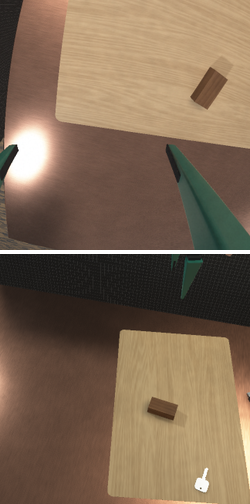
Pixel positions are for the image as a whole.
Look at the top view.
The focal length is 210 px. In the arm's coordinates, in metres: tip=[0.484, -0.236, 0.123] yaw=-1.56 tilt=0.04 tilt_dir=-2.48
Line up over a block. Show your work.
Block: at (208, 88)
Going straight down, the gripper lands at: (96, 59)
Gap right in the image ≈ 0.173 m
Gap up in the image ≈ -0.035 m
Image right, in the arm's axes = (cos(yaw), sin(yaw)) = (cos(-1.56), sin(-1.56)) = (0.011, -1.000)
Image up, in the arm's axes = (-sin(yaw), cos(yaw)) = (1.000, 0.011)
Move = gap right × image right + gap up × image up = 0.173 × (0.011, -1.000) + (-0.035) × (1.000, 0.011) = (-0.033, -0.173) m
Goal = tip + move = (0.484, -0.236) + (-0.033, -0.173) = (0.451, -0.409) m
Length of the move = √((-0.033)² + (-0.173)²) = 0.176 m
Lined up before moving (within 0.02 m)? 0.176 ≥ 0.02, so no
